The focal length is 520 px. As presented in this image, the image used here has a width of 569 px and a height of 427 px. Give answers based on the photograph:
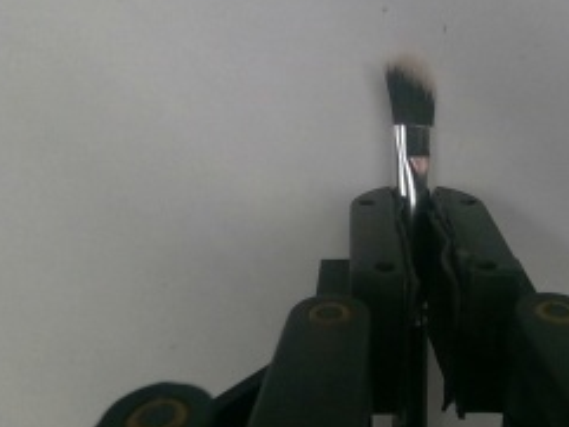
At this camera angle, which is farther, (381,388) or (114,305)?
(114,305)

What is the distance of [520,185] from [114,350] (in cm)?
9.6

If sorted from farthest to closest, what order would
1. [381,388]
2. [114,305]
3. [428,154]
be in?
[114,305], [428,154], [381,388]

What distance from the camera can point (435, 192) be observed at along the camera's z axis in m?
0.093

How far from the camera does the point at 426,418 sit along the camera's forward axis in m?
0.093

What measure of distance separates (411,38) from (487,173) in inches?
1.29

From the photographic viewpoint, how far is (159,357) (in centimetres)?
12.0

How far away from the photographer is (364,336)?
0.062 m

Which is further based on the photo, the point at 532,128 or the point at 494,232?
the point at 532,128

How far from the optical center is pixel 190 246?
117 mm

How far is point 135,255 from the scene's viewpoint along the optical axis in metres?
0.119

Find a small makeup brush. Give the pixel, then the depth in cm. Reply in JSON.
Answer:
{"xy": [411, 109], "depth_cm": 10.6}

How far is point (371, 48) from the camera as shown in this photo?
0.106 meters

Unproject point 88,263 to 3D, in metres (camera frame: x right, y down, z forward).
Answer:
(-0.042, 0.011, 0.120)

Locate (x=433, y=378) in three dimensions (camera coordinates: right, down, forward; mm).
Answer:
(27, 30, 92)

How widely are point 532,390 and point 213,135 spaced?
0.262 ft

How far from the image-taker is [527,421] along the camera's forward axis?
2.48 inches

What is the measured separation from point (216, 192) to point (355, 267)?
0.050 m
